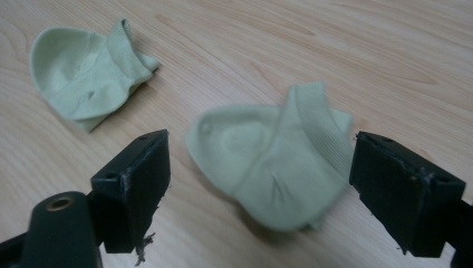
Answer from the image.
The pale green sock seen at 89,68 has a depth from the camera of 0.21 metres.
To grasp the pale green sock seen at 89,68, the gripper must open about 0.09 metres.
